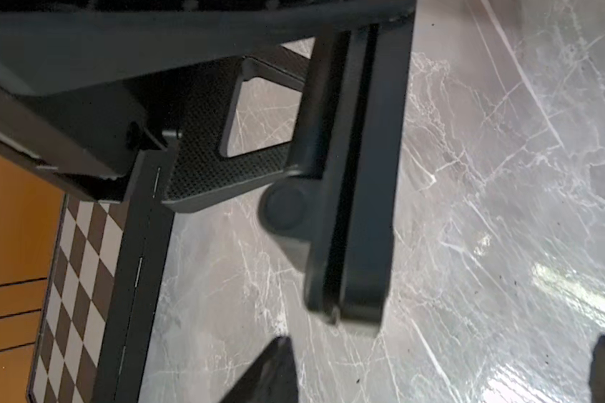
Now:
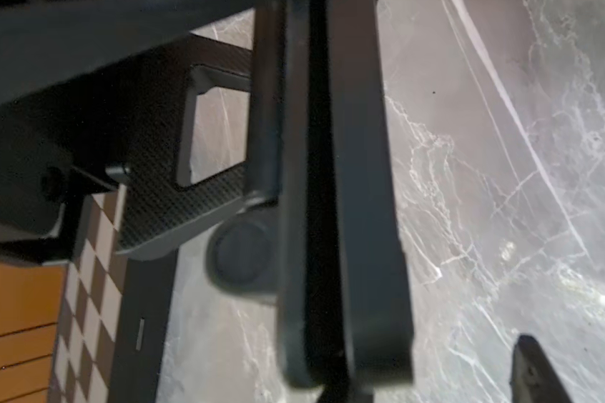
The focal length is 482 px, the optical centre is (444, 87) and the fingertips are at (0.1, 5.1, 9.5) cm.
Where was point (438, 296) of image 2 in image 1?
[432, 198]
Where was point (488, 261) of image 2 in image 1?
[477, 162]
